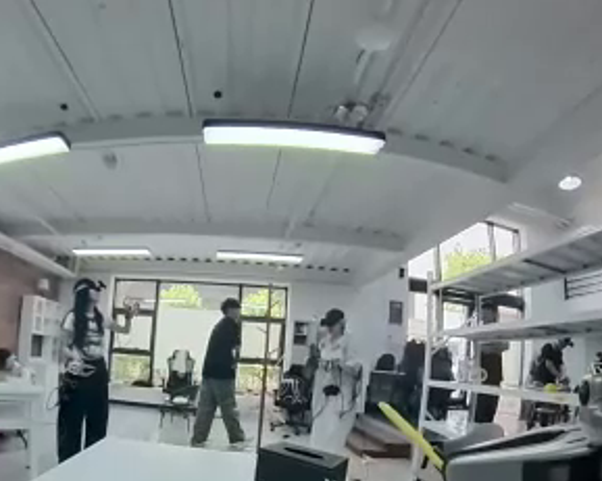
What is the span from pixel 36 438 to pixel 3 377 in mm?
590

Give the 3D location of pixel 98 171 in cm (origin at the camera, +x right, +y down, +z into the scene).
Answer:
(-199.8, -84.9, 295.2)

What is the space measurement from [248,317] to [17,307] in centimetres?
387.7

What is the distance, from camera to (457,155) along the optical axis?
9.449 feet

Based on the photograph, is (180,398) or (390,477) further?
(180,398)

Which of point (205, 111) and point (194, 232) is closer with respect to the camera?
point (205, 111)

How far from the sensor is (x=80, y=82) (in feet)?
6.29

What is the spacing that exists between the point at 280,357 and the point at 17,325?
4437 mm

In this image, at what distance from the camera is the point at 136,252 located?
4184 millimetres

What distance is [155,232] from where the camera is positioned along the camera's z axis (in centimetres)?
401.9

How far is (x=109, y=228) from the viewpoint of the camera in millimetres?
3910

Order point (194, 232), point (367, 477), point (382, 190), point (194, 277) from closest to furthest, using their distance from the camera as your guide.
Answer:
point (367, 477) → point (382, 190) → point (194, 232) → point (194, 277)

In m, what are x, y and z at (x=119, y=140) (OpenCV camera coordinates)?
(-1.316, -0.860, 2.259)

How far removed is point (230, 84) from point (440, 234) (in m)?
3.28

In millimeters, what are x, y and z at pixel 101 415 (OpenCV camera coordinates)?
(-1529, 1303, 1832)

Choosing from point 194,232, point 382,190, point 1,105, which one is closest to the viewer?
point 1,105

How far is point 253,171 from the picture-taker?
3.29 metres

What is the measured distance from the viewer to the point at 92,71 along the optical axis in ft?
6.14

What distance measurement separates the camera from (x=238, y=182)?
344.0cm

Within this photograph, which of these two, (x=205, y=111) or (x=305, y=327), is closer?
(x=205, y=111)

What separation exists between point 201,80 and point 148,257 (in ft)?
10.48

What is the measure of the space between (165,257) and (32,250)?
214.3 cm

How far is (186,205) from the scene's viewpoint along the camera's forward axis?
12.577ft
